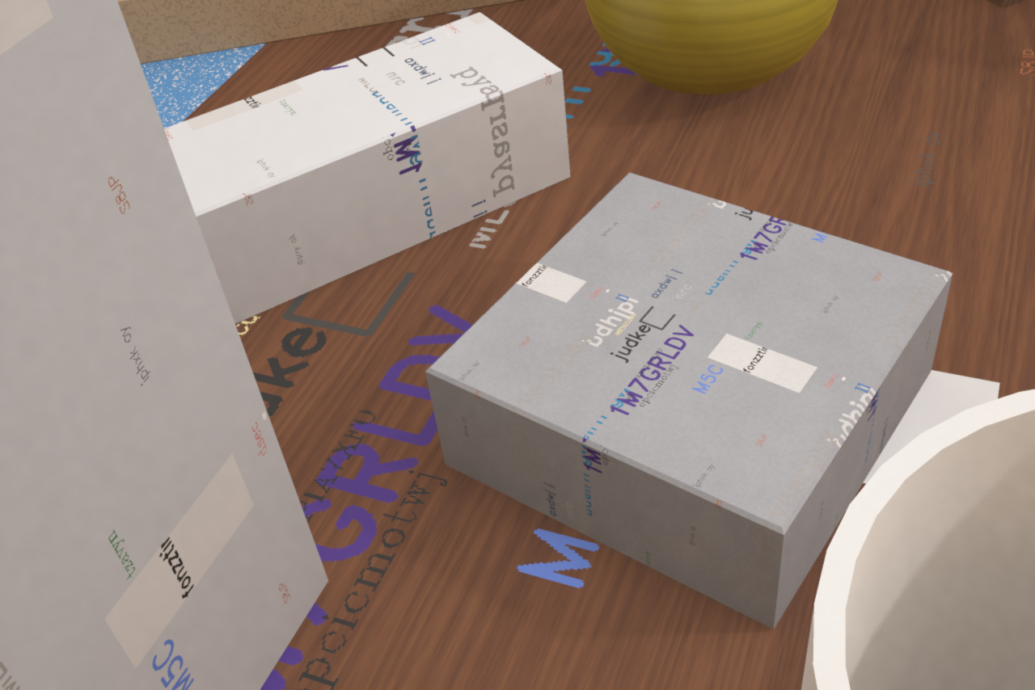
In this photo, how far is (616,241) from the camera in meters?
0.258

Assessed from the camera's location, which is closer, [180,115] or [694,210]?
[694,210]

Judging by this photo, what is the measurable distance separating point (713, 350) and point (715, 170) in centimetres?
11.4

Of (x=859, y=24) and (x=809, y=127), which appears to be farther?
(x=859, y=24)

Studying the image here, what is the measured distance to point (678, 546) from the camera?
21.7 cm

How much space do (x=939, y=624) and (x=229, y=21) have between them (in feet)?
1.116

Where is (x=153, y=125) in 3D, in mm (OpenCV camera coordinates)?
(-51, -31, 156)

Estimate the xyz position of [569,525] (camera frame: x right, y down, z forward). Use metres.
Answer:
(0.011, 0.039, 0.237)

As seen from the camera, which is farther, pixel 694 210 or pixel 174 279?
pixel 694 210

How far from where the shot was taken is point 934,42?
370 millimetres

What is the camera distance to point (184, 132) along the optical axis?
301 mm

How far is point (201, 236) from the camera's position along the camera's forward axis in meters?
0.171

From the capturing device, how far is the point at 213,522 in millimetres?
190

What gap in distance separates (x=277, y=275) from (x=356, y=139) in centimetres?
4.2

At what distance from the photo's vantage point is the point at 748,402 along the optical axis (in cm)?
21.7

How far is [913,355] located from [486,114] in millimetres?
131

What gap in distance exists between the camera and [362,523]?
0.245m
